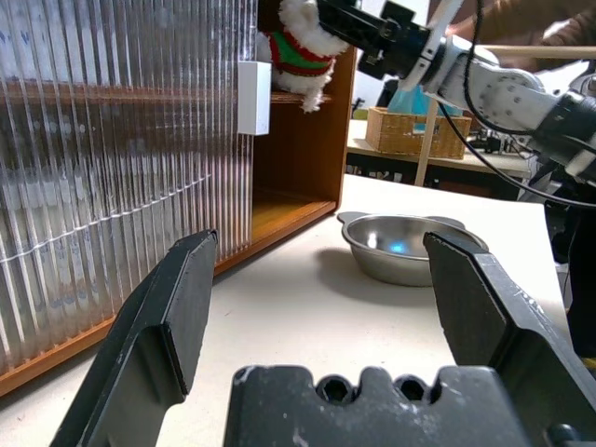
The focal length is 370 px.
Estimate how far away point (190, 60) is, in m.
0.267
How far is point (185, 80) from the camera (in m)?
0.268
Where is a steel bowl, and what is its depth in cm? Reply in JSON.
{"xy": [389, 253], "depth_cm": 33.5}
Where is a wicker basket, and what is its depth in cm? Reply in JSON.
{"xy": [392, 132], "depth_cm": 116.1}
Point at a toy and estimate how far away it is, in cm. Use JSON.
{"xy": [301, 51], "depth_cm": 37.2}
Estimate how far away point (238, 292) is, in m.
0.319
